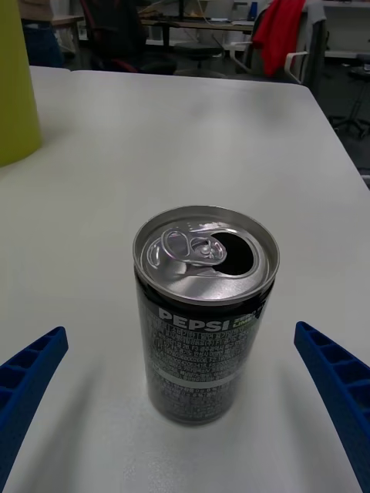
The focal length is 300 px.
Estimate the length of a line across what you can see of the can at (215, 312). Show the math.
Real span: about 4.7 cm
Opposite edges: (140, 321), (264, 307)
Span in pixels = sqrt((264 - 140)^2 + (321 - 307)^2) = 125 px
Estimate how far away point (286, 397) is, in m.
0.17
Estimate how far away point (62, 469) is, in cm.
14.3
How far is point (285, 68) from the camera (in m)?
2.19
